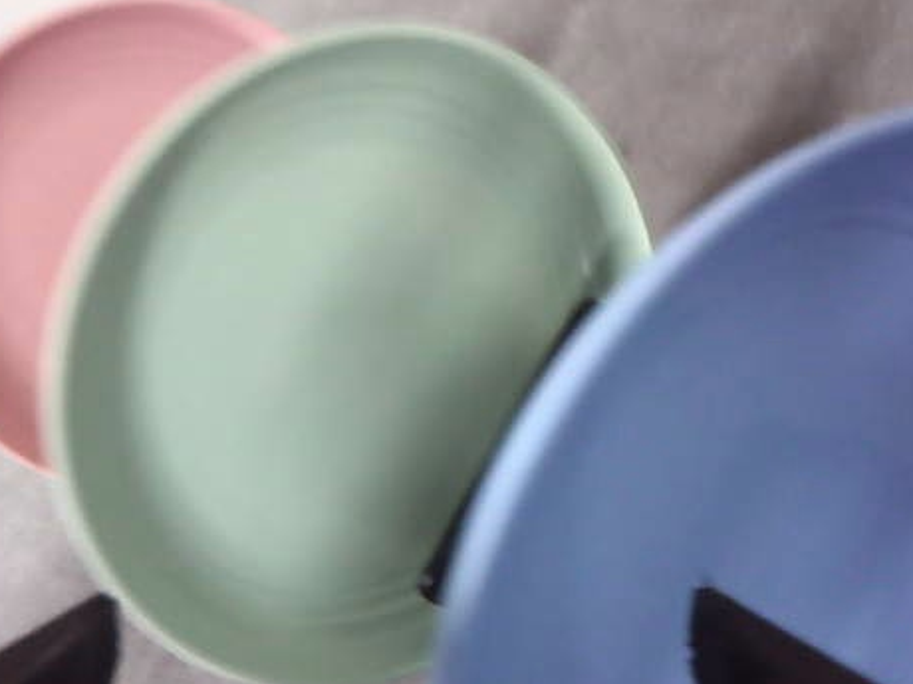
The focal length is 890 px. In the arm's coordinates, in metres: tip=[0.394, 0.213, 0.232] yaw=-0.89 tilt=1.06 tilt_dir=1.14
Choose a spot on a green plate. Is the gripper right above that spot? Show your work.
Green plate: at (334, 268)
Where the gripper would land: (486, 652)
Error right in the image ≈ -0.071 m
Error up in the image ≈ 0.133 m
Image right, in the arm's axes = (cos(yaw), sin(yaw)) = (cos(-0.89), sin(-0.89)) = (0.629, -0.777)
Image up, in the arm's axes = (-sin(yaw), cos(yaw)) = (0.777, 0.629)
Move = error right · image right + error up · image up = -0.071 · (0.629, -0.777) + 0.133 · (0.777, 0.629) = (0.059, 0.139) m
Target = tip + move = (0.394, 0.213) + (0.059, 0.139) = (0.453, 0.352) m
Distance to move = √(0.059² + 0.139²) = 0.151 m
Lined up (within 0.02 m)? 0.151 ≥ 0.02, so no
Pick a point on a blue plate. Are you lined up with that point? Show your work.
Blue plate: at (779, 423)
Where the gripper would land: (486, 652)
Error right in the image ≈ 0.038 m
Error up in the image ≈ 0.050 m
Image right, in the arm's axes = (cos(yaw), sin(yaw)) = (cos(-0.89), sin(-0.89)) = (0.629, -0.777)
Image up, in the arm's axes = (-sin(yaw), cos(yaw)) = (0.777, 0.629)
Move = error right · image right + error up · image up = 0.038 · (0.629, -0.777) + 0.050 · (0.777, 0.629) = (0.063, 0.002) m
Target = tip + move = (0.394, 0.213) + (0.063, 0.002) = (0.457, 0.215) m
Distance to move = √(0.063² + 0.002²) = 0.063 m
Lined up (within 0.02 m)? 0.063 ≥ 0.02, so no
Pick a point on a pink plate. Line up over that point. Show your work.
Pink plate: at (24, 141)
Where the gripper would land: (486, 652)
Error right in the image ≈ -0.193 m
Error up in the image ≈ 0.224 m
Image right, in the arm's axes = (cos(yaw), sin(yaw)) = (cos(-0.89), sin(-0.89)) = (0.629, -0.777)
Image up, in the arm's axes = (-sin(yaw), cos(yaw)) = (0.777, 0.629)
Move = error right · image right + error up · image up = -0.193 · (0.629, -0.777) + 0.224 · (0.777, 0.629) = (0.053, 0.291) m
Target = tip + move = (0.394, 0.213) + (0.053, 0.291) = (0.447, 0.504) m
Distance to move = √(0.053² + 0.291²) = 0.296 m
Lined up before the move (within 0.02 m)? 0.296 ≥ 0.02, so no
